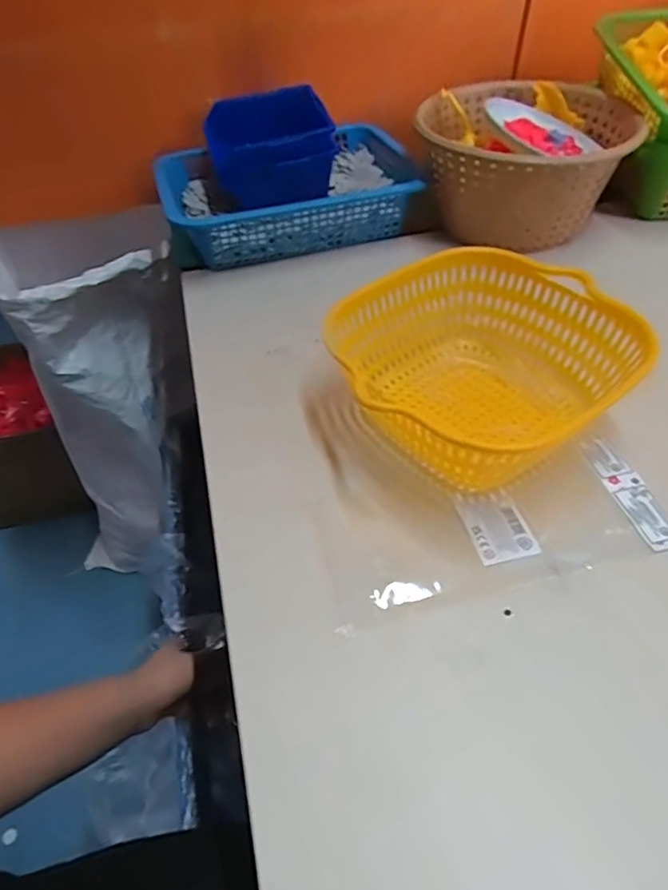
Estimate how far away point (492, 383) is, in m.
0.38
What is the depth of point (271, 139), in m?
0.59
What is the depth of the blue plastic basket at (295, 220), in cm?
65.3
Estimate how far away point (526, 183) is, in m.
0.57
